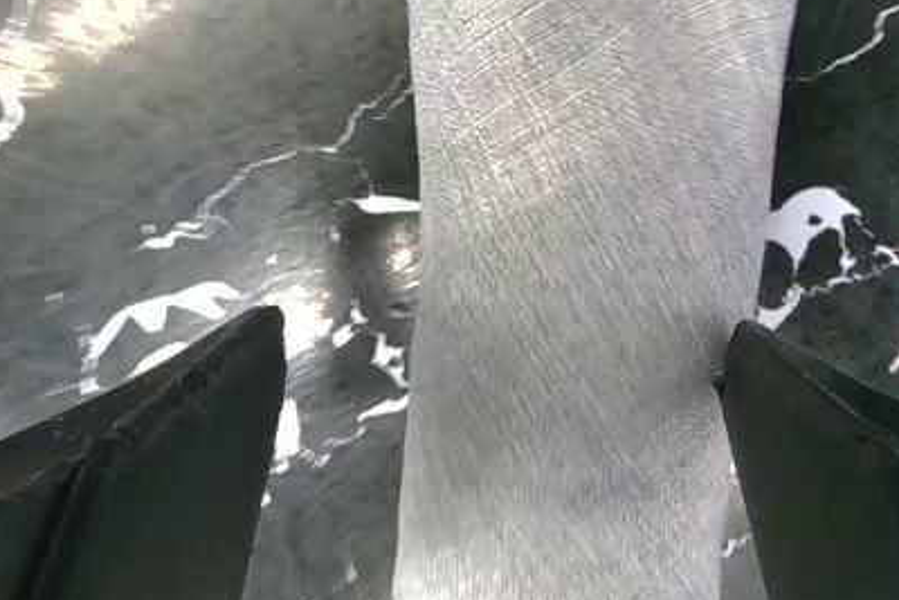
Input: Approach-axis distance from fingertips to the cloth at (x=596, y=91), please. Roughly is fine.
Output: 1 inch
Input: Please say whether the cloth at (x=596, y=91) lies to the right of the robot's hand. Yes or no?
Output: yes
